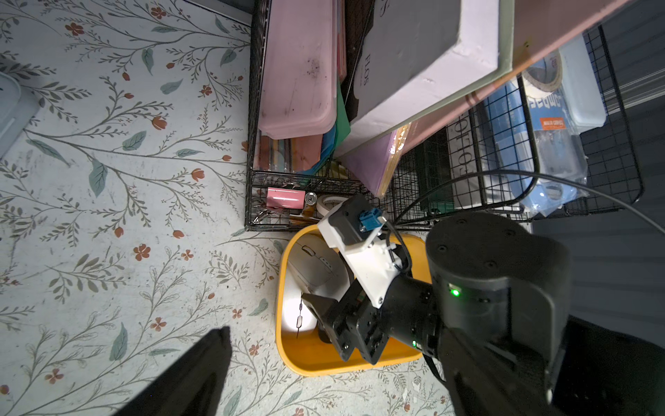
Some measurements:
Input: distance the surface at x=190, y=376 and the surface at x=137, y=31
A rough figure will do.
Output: Best guess: 40cm.
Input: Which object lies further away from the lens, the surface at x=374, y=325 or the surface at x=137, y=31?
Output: The surface at x=137, y=31.
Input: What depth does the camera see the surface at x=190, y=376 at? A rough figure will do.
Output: It's about 7cm away.
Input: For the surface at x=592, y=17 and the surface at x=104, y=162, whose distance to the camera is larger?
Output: That would be the surface at x=104, y=162.
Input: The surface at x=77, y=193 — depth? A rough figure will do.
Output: Around 25cm.
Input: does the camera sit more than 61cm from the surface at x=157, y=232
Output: no
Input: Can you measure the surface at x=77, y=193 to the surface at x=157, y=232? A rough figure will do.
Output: About 9cm.
